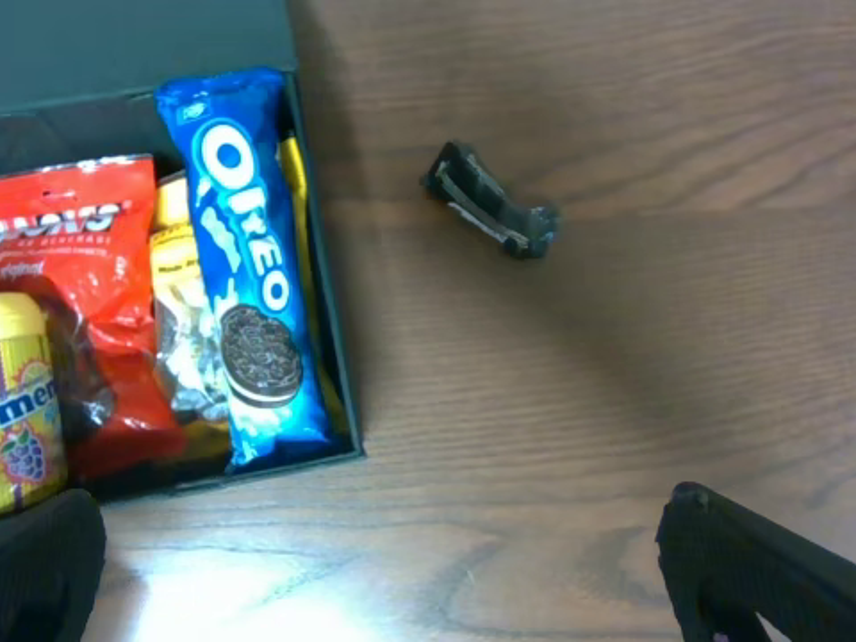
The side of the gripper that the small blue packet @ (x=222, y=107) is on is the left.
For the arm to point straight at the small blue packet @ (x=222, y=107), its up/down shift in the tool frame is 2 in up.
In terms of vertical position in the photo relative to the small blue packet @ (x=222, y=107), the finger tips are further down.
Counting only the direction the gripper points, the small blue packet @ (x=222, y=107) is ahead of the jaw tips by 8 in.
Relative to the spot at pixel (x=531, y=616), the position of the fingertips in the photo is higher.
